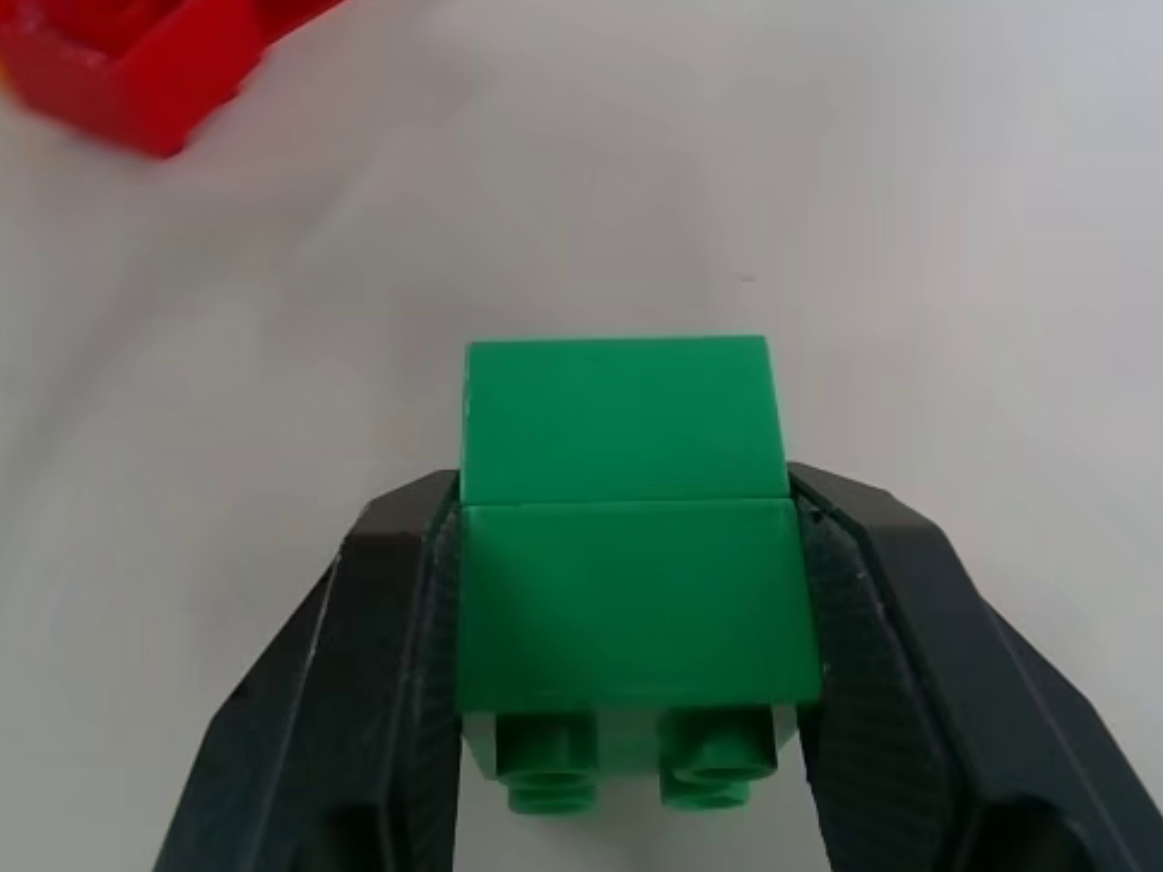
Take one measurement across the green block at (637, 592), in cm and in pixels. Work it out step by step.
True size ~ 4.2 cm
Opposite edges: (632, 337), (642, 771)
Size in pixels = sqrt((642 - 632)**2 + (771 - 337)**2) = 434 px
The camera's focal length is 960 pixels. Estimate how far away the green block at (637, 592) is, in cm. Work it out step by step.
Depth = focal length * true size / size in pixels = 960 * 4.2 / 434 = 9.3 cm
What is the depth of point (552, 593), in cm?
8.4
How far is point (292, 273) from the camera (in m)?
0.152
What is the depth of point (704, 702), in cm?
8.0
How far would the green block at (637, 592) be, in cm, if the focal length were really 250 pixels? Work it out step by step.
Depth = focal length * true size / size in pixels = 250 * 4.2 / 434 = 2.4 cm
